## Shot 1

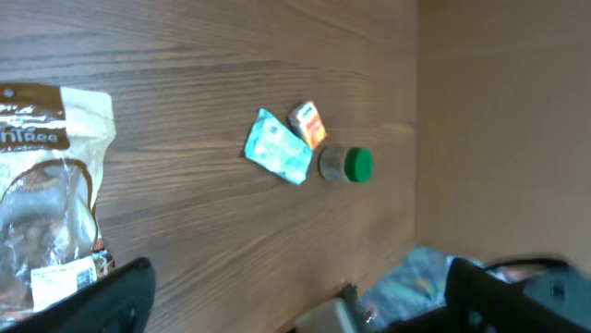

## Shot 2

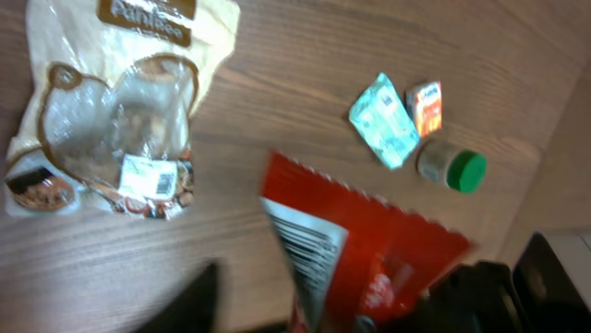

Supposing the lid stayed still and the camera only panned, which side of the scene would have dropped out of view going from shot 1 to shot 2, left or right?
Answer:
right
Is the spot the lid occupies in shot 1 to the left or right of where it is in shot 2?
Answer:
left
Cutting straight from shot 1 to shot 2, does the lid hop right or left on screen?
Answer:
right
